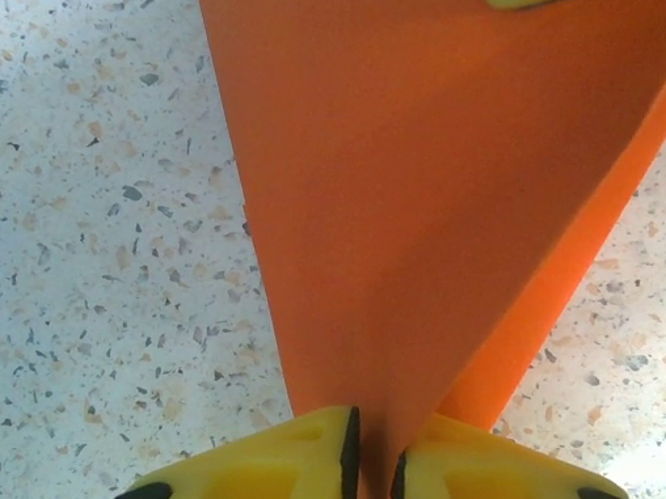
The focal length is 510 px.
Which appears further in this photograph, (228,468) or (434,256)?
(434,256)

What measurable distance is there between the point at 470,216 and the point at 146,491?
0.226ft

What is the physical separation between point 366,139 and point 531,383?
2.28 inches

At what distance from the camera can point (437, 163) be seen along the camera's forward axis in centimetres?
9.7

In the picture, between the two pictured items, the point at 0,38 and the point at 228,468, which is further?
the point at 0,38

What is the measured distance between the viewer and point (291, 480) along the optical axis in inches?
2.72

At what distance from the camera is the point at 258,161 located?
0.360ft

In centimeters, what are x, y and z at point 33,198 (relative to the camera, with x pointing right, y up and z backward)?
(-7.2, 1.2, -12.6)

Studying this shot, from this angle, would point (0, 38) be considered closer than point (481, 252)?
No

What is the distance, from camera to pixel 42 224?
12.6 cm

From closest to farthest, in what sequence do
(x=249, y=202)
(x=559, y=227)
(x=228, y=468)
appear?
1. (x=228, y=468)
2. (x=559, y=227)
3. (x=249, y=202)

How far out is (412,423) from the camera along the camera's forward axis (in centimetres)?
8.1

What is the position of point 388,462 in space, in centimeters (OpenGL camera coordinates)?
(0.9, -3.5, -8.4)

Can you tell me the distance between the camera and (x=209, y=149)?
115 millimetres

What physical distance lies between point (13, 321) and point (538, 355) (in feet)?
0.40

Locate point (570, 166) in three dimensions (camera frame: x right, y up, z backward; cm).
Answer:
(4.4, 1.5, -9.1)

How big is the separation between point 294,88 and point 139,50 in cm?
4.2

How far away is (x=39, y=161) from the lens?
12.6cm

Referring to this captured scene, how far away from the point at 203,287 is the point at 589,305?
0.265 feet

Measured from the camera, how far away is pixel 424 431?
7.7 cm

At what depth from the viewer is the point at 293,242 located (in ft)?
0.35

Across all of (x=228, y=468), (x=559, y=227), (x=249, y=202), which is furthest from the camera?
(x=249, y=202)

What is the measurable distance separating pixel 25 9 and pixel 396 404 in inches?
5.00
